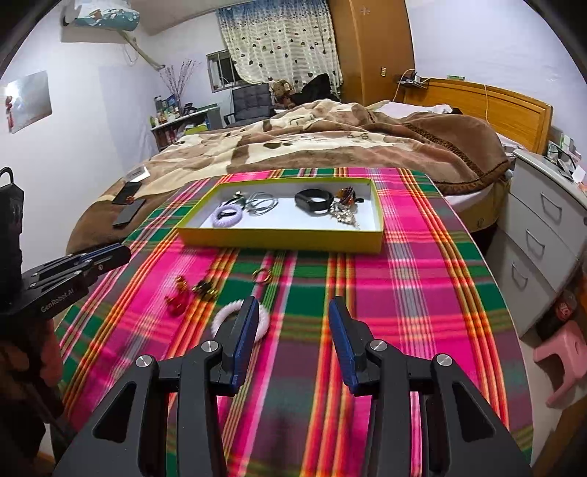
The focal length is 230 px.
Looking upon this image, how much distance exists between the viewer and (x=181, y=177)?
29.72 inches

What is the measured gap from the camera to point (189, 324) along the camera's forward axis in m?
0.21

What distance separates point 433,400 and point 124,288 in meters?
0.35

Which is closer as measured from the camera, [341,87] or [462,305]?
[462,305]

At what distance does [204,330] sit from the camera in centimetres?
20.1

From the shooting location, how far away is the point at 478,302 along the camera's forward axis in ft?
0.57

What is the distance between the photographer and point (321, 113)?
1.25 metres

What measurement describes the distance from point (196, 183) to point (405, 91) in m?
2.06

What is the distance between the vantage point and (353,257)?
256mm

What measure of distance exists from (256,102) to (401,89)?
1568mm

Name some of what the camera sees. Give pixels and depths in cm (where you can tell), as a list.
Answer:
- yellow-rimmed white tray (279,237): 26.8 cm
- purple coil hair tie (227,217)
- gold clip (344,217): 31.7 cm
- pink-white coil tie (263,322)
- black band (313,200)
- small ring (263,275)

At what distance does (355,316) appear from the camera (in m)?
0.20

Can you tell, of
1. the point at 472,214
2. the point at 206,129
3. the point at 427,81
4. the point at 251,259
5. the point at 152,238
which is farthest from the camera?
the point at 206,129

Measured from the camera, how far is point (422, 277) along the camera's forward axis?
217mm

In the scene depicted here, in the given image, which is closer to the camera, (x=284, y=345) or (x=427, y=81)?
(x=284, y=345)

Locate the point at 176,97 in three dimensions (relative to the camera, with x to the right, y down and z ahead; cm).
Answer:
(-142.4, -183.2, 206.3)

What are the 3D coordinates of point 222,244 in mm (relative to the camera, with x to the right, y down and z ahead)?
(-95, -3, 297)

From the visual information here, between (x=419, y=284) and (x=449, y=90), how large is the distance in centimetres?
166.9
